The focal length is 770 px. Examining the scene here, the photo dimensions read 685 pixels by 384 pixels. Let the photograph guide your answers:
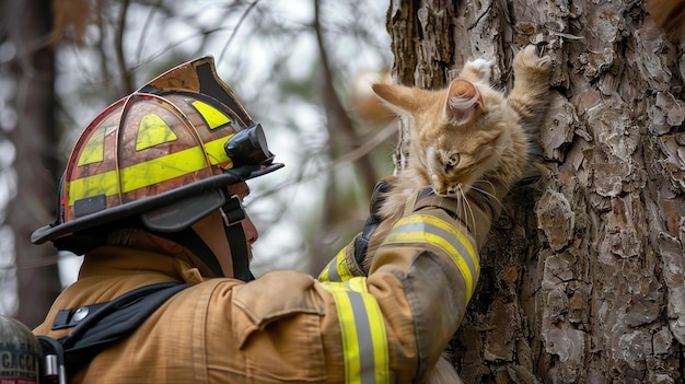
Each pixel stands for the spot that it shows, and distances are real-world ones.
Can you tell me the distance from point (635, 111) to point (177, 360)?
141 cm

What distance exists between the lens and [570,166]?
2.26 meters

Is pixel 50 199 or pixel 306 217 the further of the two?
pixel 306 217

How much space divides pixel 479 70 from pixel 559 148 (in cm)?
38

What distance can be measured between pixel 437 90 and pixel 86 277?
4.41 feet

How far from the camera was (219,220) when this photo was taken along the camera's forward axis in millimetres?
2195

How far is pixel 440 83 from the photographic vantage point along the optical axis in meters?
2.73

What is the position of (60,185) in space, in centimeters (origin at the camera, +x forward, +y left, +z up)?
(222, 81, 2)

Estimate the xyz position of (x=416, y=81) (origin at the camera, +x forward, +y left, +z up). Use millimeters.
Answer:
(2818, -269, 403)

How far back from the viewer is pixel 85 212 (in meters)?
2.07

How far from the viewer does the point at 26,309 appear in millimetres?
5809

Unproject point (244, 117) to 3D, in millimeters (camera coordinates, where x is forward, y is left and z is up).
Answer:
(2408, 305, 232)

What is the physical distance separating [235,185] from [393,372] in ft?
2.56

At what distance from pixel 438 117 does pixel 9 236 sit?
17.2 feet

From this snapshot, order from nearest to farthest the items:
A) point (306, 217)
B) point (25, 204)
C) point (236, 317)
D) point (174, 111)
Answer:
point (236, 317)
point (174, 111)
point (25, 204)
point (306, 217)

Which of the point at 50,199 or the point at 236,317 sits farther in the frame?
the point at 50,199

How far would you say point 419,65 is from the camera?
9.02 ft

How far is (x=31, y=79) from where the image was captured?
6.22 metres

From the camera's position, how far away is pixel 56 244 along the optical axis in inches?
86.1

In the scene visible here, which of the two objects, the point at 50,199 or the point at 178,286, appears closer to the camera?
the point at 178,286

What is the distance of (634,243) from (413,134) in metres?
0.84

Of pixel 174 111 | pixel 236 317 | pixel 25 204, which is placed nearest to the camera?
pixel 236 317

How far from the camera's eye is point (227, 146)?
7.01 feet
